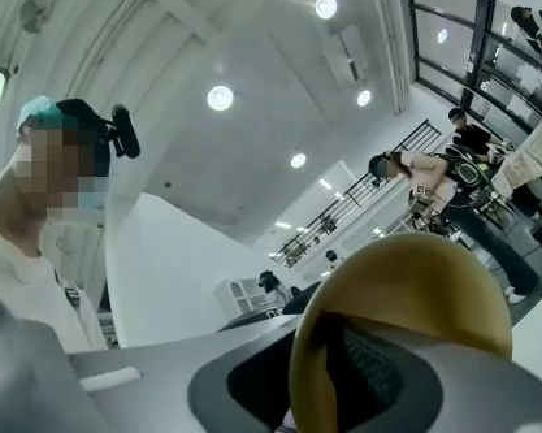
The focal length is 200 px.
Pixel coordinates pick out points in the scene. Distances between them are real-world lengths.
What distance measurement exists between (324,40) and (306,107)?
1859 mm

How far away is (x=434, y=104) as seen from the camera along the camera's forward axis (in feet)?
12.86

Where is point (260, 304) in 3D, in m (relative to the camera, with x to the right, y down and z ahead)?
(-0.203, 1.383, 2.995)

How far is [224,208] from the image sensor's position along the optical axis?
274.62 inches

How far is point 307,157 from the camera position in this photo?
6.54 meters

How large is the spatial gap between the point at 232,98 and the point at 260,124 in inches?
47.55

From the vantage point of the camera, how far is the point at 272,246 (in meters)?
7.74

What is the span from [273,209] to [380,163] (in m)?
6.45

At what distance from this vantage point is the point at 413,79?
13.943 feet

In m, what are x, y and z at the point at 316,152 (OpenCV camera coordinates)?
(1.524, -2.247, 6.562)

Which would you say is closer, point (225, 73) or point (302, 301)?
point (302, 301)

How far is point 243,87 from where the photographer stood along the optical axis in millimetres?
4264

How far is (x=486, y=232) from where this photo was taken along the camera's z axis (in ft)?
2.52

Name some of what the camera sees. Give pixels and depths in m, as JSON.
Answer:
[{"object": "bowl", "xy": [411, 310], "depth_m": 0.106}]

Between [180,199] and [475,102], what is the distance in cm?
857.5

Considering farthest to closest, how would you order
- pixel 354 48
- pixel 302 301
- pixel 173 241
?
pixel 354 48 > pixel 173 241 > pixel 302 301

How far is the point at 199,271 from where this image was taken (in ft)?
9.81

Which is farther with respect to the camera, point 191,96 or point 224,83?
point 224,83
